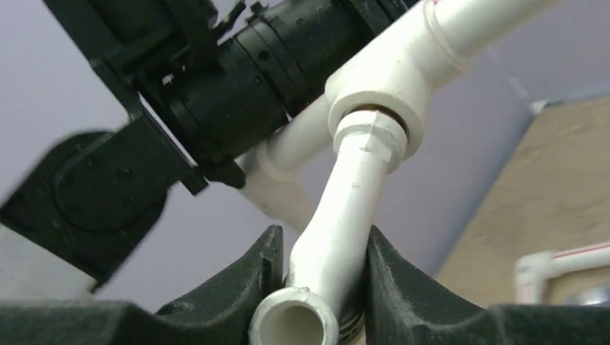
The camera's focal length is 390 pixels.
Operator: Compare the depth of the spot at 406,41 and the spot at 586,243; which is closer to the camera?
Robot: The spot at 406,41.
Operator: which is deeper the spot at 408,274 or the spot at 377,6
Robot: The spot at 377,6.
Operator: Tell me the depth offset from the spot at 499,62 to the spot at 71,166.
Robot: Approximately -56.7 cm.
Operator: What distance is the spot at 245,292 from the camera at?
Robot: Approximately 8.5 cm.
